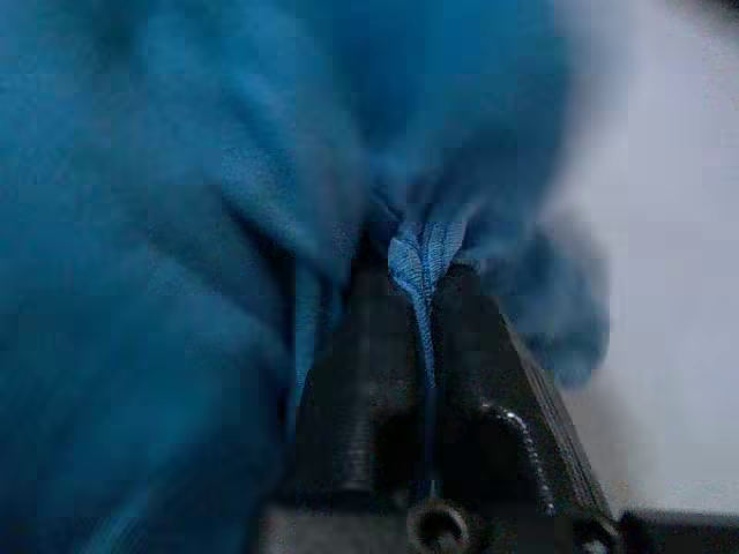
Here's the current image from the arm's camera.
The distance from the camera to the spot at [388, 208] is 0.088 m.
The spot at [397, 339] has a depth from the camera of 0.068 m.
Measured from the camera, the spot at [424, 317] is 0.076 m away.
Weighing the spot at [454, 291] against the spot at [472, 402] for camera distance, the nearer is the spot at [472, 402].
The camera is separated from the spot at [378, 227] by 0.086 m.
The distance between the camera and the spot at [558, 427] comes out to 0.061 m.
